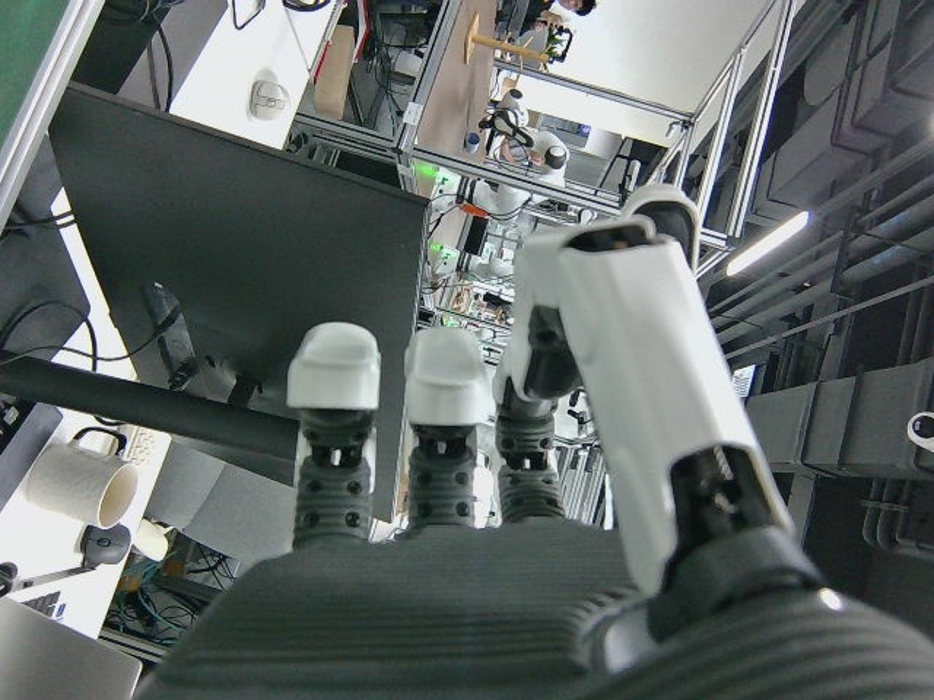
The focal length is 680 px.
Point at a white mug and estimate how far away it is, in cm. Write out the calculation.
Position in the image: (85, 484)
Opposite edges: (41, 455), (137, 491)
Size in pixels = sqrt((137 - 41)^2 + (491 - 455)^2) = 103 px
Real size ≈ 12.6 cm
Depth = focal length * real size / size in pixels = 680 * 12.6 / 103 = 83.2 cm
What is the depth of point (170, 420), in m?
0.625
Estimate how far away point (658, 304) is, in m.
0.105
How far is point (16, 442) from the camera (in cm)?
72.3
